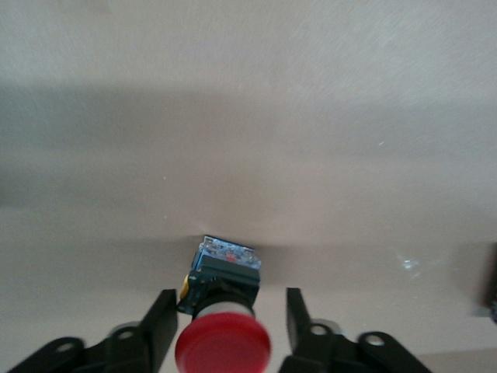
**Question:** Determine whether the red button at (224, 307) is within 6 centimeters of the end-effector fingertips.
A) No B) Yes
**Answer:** B

